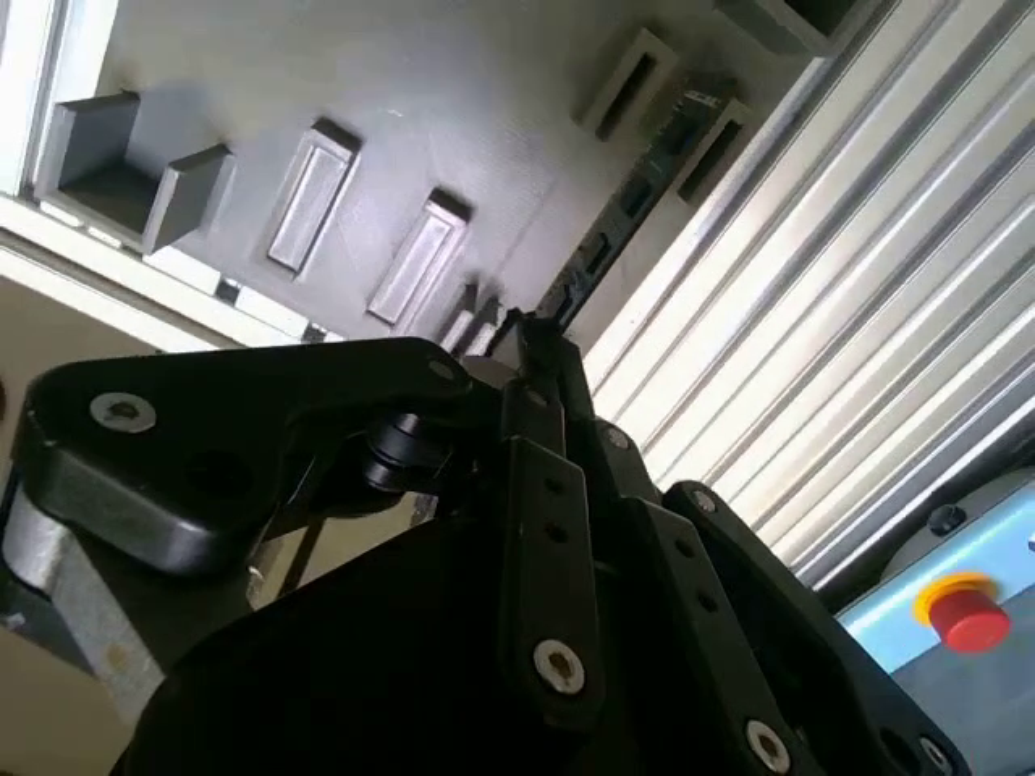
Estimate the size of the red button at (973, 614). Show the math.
True span ~ 2.8 cm
Edge pixels: (946, 643), (990, 598)
Span in the image = sqrt((990 - 946)**2 + (643 - 598)**2) = 63 px
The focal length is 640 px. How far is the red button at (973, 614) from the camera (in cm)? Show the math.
Distance from the camera = focal length * true span / span in the image = 640 * 2.8 / 63 = 28.4 cm
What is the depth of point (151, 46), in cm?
21.7
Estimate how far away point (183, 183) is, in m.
0.209
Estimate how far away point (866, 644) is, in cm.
31.4
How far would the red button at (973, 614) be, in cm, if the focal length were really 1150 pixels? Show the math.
Distance from the camera = focal length * true span / span in the image = 1150 * 2.8 / 63 = 51.1 cm
